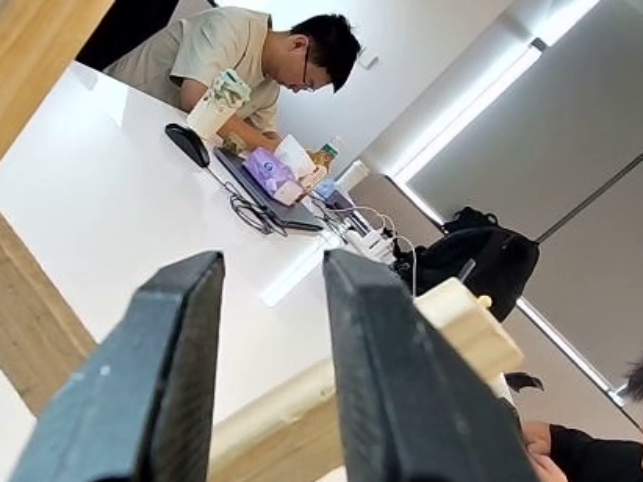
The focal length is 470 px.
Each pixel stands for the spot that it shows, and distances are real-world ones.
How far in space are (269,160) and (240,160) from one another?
7.4 centimetres

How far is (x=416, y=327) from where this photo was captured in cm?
7.1

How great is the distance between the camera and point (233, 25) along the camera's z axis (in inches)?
47.11

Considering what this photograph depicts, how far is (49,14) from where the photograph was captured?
12.9cm

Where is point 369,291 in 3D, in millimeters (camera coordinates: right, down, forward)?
(8, 8, 79)

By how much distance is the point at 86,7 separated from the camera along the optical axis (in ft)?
0.447

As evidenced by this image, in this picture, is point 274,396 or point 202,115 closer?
point 274,396

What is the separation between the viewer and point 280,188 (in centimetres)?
102.1

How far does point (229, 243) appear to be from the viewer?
0.691 m

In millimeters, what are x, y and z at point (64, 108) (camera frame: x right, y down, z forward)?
(-333, -172, 595)

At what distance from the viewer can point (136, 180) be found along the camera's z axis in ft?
1.966

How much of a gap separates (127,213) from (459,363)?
505mm

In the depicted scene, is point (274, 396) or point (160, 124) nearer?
point (274, 396)

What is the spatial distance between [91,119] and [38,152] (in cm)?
18.8

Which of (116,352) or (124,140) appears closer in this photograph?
(116,352)

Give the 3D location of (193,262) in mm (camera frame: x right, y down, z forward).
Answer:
(-26, 4, 93)

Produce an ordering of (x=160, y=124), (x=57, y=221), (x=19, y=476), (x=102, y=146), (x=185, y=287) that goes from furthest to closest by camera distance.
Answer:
(x=160, y=124) > (x=102, y=146) > (x=57, y=221) > (x=185, y=287) > (x=19, y=476)

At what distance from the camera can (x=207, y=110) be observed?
983 millimetres

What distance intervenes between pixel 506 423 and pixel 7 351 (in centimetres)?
12.7

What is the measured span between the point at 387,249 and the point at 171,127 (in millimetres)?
792

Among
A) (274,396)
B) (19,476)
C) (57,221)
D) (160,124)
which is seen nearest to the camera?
(19,476)

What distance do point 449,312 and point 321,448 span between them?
4.2cm

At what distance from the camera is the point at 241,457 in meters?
0.110
